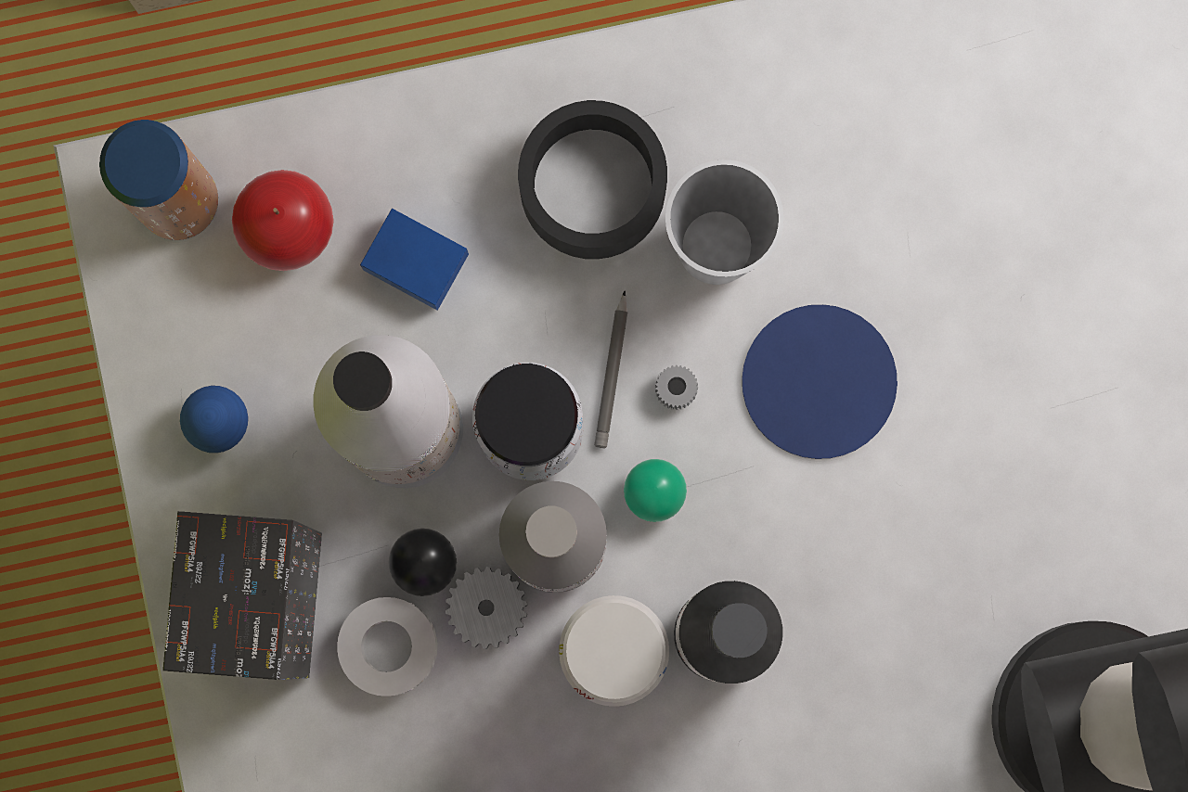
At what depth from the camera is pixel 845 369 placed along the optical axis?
1697 millimetres

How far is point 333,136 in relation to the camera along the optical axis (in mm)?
1718

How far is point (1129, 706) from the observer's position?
137.3cm

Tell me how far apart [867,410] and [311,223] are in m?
0.372

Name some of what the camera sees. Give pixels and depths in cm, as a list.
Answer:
- block (414,259): 168.4 cm
- can (159,179): 157.9 cm

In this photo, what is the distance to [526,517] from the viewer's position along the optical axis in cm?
157.7

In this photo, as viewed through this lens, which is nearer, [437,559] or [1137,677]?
[1137,677]

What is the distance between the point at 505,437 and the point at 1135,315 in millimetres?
422

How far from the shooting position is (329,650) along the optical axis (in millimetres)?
1685

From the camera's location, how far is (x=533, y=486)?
1598 mm

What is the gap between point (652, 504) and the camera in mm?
1656

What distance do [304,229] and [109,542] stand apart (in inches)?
30.68

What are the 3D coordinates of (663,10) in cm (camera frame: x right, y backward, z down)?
(6.3, -240.3, -34.9)

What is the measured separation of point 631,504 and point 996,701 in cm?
26.0

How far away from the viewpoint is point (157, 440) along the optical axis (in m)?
1.698

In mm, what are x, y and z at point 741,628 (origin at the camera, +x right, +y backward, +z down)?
(81, -1455, 128)

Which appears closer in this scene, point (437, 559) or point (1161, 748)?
point (1161, 748)

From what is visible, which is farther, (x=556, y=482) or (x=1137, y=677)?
(x=556, y=482)
